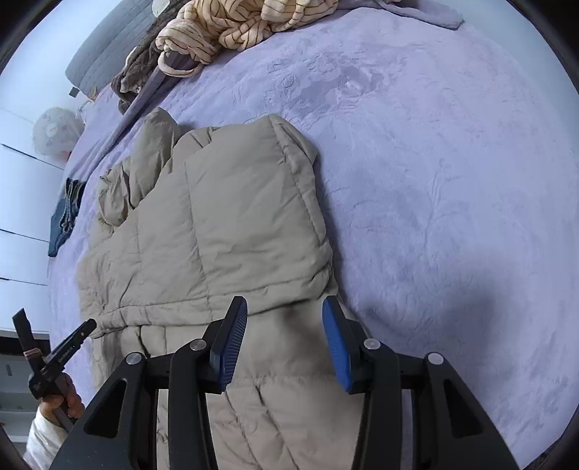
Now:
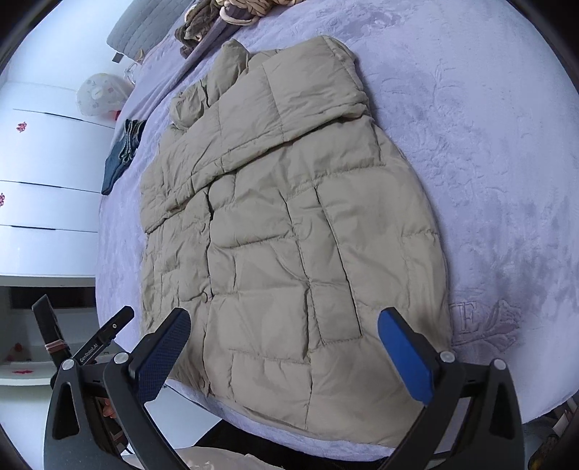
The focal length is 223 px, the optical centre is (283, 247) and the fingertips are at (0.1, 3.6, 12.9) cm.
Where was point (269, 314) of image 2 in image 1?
out of view
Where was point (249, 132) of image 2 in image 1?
[170, 290]
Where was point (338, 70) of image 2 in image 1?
[289, 202]
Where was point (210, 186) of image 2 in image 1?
[140, 327]
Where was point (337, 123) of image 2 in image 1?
[284, 309]
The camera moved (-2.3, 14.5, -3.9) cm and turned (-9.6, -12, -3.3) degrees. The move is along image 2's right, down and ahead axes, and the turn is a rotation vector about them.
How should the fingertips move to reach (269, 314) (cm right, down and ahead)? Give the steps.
Same point in image 1: out of view, so can't triangulate
Depth ≈ 21.8 cm
Right of the camera ≈ -1.4 cm
Down from the camera ≈ 6.8 cm
Offset = (right, down, depth) - fingertips = (-1.4, 6.8, 21.8) - (0.1, 3.6, 12.9) = (-1.5, 3.2, 8.9) cm
Would the fingertips close on that exact spot? no
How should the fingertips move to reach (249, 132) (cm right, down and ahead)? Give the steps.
Same point in image 1: (170, 290)
Lens distortion: too large to triangulate
Depth ≈ 25.0 cm
Right of the camera ≈ -4.2 cm
Down from the camera ≈ -14.4 cm
Offset = (right, down, depth) - fingertips = (-4.2, -14.4, 25.0) - (0.1, 3.6, 12.9) = (-4.3, -18.0, 12.1) cm
Would the fingertips close on that exact spot? no
